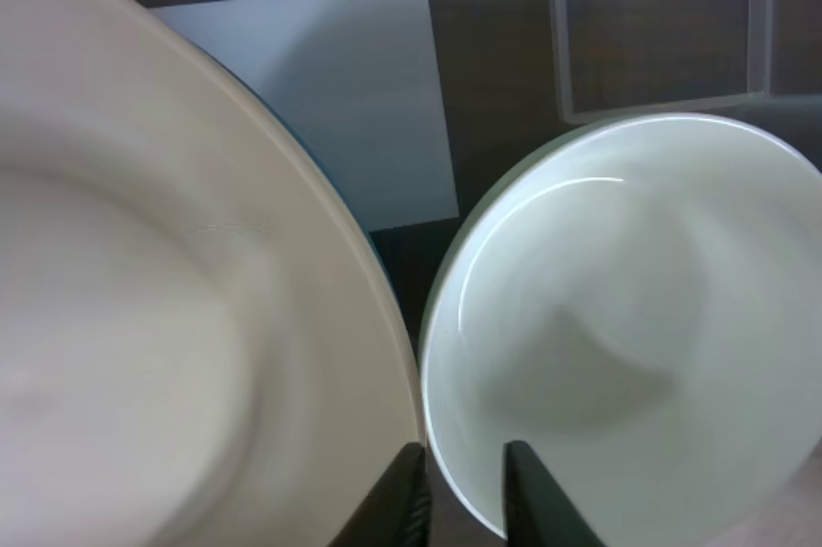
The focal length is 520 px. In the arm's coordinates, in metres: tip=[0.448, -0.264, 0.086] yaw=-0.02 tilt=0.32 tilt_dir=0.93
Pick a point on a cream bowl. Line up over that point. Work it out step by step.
Cream bowl: pixel (121, 317)
Where the gripper would land: (422, 334)
Error right in the image: about -0.082 m
Error up in the image: about 0.016 m
Image right, in the arm's axes = (cos(yaw), sin(yaw)) = (cos(-0.02), sin(-0.02)) = (1.000, -0.020)
Image up, in the arm's axes = (-sin(yaw), cos(yaw)) = (0.020, 1.000)
Move = error right * image right + error up * image up = -0.082 * (1.000, -0.020) + 0.016 * (0.020, 1.000) = (-0.082, 0.018) m
Target = tip + move = (0.448, -0.264) + (-0.082, 0.018) = (0.366, -0.246) m
Distance to move = sqrt((-0.082)^2 + 0.018^2) = 0.084 m
Lined up to begin with (within 0.02 m)? 0.084 >= 0.02, so no
